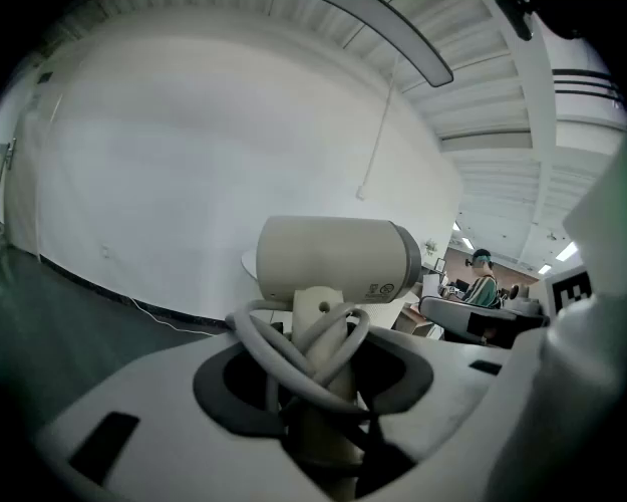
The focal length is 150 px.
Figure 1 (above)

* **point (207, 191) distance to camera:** 73.9 centimeters
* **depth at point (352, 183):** 106.7 centimeters
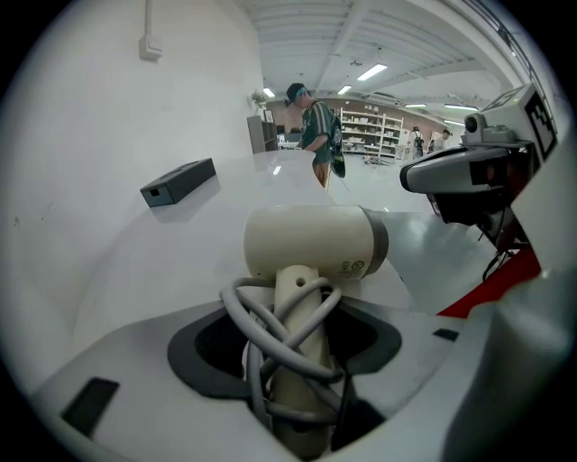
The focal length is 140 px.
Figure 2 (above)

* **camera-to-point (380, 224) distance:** 11.2 centimeters
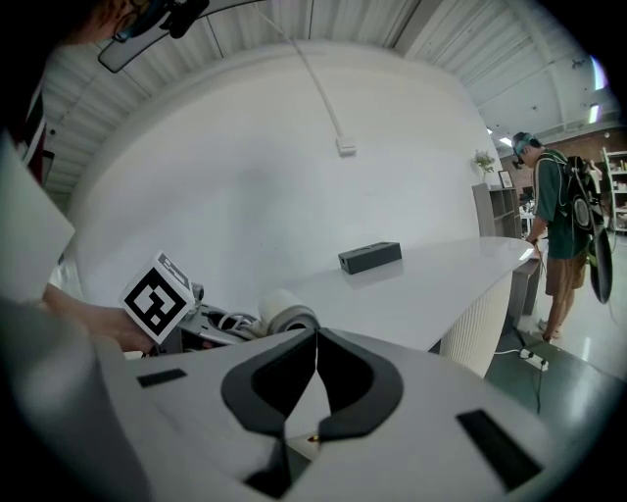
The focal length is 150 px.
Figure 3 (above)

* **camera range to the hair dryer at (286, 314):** 16.9 centimeters
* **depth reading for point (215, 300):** 65.9 centimeters
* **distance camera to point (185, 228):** 60.9 centimeters
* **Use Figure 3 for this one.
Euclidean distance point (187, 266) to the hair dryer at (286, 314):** 77.5 centimeters
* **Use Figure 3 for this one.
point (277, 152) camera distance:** 62.5 centimeters
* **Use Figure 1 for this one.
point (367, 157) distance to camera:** 104.8 centimeters
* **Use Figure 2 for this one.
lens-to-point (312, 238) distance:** 10.8 centimeters
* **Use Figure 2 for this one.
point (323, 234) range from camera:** 10.8 centimeters
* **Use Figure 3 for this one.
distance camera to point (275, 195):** 64.5 centimeters
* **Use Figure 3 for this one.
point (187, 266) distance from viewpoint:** 62.8 centimeters
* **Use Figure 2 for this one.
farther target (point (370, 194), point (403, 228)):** point (370, 194)
